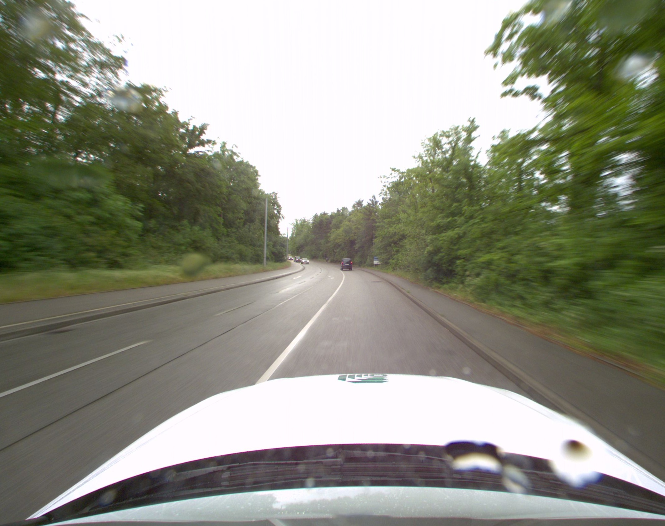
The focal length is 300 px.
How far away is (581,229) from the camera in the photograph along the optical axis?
6.14m

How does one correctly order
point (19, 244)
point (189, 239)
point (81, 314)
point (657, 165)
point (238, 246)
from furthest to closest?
point (238, 246)
point (189, 239)
point (19, 244)
point (81, 314)
point (657, 165)

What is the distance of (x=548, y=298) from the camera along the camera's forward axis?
627 cm

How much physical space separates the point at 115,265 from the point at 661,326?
20.6 metres

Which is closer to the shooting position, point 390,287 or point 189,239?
point 390,287

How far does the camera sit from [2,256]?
11109mm

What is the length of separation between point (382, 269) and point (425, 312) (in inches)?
1134

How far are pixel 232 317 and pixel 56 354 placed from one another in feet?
11.9

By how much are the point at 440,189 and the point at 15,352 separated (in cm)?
1845

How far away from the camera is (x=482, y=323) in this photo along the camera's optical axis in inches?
249

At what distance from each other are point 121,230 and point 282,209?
176 ft

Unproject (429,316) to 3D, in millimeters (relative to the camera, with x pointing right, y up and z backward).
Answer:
(2630, -1409, -7994)

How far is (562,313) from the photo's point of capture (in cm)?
533

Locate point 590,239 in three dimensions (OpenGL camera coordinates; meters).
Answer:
(5.61, 0.51, -6.12)

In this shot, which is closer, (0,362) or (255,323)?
(0,362)

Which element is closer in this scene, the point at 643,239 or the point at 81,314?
the point at 643,239

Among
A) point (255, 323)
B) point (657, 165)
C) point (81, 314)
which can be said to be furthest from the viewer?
point (81, 314)

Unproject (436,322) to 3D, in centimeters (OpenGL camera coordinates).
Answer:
(253, -141, -716)

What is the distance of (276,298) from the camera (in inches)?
506

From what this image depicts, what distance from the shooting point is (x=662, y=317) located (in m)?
3.52

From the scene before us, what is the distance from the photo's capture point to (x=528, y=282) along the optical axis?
6777mm

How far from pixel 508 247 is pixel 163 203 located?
27.6 meters

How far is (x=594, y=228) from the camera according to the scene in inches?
237
